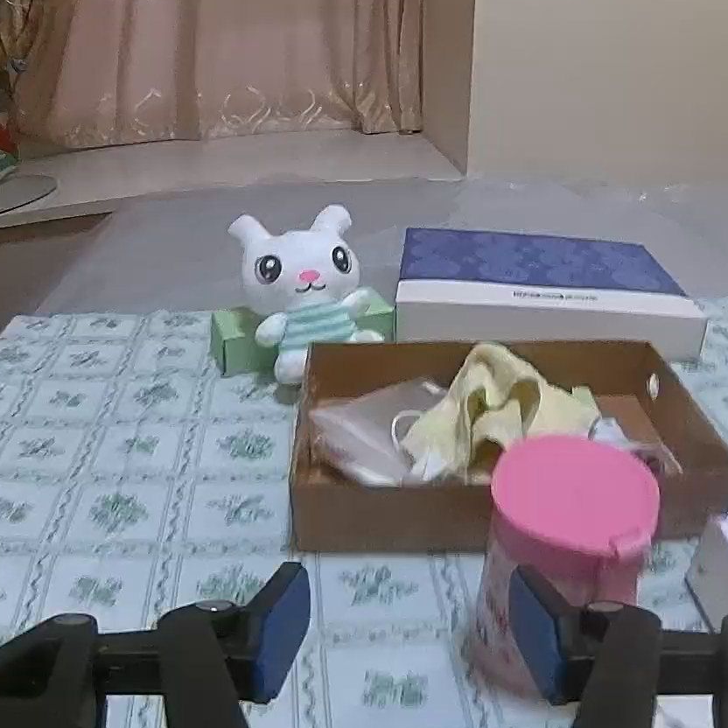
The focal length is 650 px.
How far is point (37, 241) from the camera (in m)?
1.34
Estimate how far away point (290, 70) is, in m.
1.91
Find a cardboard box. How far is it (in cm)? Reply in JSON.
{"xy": [337, 514], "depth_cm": 44.2}
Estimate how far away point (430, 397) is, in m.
0.60
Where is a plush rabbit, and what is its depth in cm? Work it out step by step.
Position in the image: (297, 276)
Opposite edges: (249, 305), (359, 276)
Size in pixels = sqrt((359 - 249)**2 + (305 - 276)**2) = 114 px
Real size ~ 11.5 cm
Distance = focal length * real size / size in pixels = 650 * 11.5 / 114 = 65.6 cm
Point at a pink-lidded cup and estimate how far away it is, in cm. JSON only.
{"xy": [575, 501], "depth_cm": 32.6}
